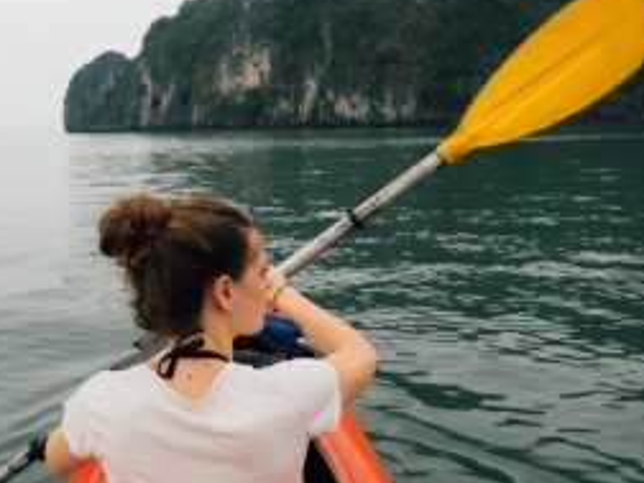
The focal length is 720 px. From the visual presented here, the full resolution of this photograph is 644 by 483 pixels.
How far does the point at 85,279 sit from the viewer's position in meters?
11.5

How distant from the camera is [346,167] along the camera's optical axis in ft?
113

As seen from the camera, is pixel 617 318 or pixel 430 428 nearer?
pixel 430 428

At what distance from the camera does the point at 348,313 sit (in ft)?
31.1

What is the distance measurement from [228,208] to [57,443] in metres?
0.99

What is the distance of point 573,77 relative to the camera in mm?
5308

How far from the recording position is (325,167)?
34963 mm

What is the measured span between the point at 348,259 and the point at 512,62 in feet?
25.2

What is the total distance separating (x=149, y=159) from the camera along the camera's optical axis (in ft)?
159

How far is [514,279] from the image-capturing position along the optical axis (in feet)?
36.4

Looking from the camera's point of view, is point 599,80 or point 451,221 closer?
point 599,80

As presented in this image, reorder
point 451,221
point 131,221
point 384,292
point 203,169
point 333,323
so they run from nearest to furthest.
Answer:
point 131,221 < point 333,323 < point 384,292 < point 451,221 < point 203,169

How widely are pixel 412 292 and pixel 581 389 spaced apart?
371 centimetres

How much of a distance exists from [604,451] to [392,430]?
153cm

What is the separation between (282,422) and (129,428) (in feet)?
1.42

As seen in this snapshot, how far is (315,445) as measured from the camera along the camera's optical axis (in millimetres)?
3603

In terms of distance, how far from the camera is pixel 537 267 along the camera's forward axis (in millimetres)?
11929

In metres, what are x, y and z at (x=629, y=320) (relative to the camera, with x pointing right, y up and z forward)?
(3.48, -0.90, 9.02)

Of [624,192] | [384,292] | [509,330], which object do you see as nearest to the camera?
[509,330]

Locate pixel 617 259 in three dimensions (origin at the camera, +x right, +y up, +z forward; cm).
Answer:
(463, -26, 1243)

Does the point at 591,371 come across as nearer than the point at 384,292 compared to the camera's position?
Yes

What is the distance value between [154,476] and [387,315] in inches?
289

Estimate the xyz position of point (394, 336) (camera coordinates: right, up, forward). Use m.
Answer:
(0.77, -1.07, 8.49)
